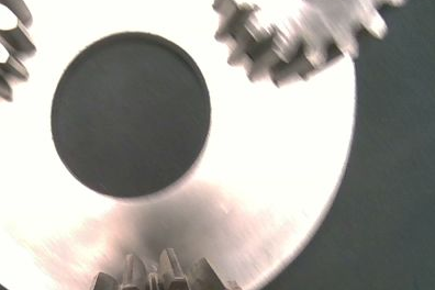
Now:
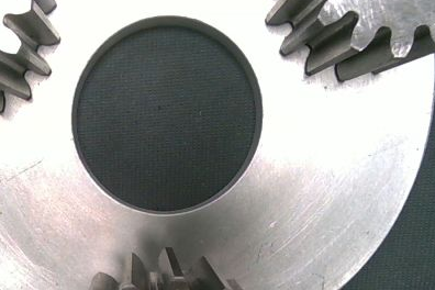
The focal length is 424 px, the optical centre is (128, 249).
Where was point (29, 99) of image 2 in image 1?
[9, 98]
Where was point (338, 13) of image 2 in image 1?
[268, 32]
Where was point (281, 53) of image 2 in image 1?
[229, 62]
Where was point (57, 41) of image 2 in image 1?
[34, 48]
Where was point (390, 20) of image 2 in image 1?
[305, 36]
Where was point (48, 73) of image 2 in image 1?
[26, 75]
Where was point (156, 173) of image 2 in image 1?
[124, 165]
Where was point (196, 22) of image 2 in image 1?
[156, 37]
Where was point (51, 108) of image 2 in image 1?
[31, 108]
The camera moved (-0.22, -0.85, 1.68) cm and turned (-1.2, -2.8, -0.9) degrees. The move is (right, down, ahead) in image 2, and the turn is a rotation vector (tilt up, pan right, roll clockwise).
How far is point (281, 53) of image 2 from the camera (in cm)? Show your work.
Match in image 1: (229, 62)
Lens distortion: small
With the camera's turn undone = (229, 62) rotated by (1.2, 2.8, 0.9) degrees = (255, 51)
Parallax in x = 255 - 281 = -26 px
Pixels from centre = 255 - 128 = 127 px
Depth = (focal length × move right - pixels from centre × move ahead) / parallax = (424 × (-0.22) - 127 × 1.68) / (-26) = (-93.28 - 213.36) / (-26) = -306.64 / (-26) = 11.8 cm
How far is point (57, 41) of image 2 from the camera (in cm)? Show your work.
Match in image 1: (34, 48)
Lens distortion: small
With the camera's turn undone = (34, 48) rotated by (1.2, 2.8, 0.9) degrees = (58, 38)
Parallax in y = 38 - 41 = -3 px, too small to triangulate
Depth by eye ≈ 10.9 cm
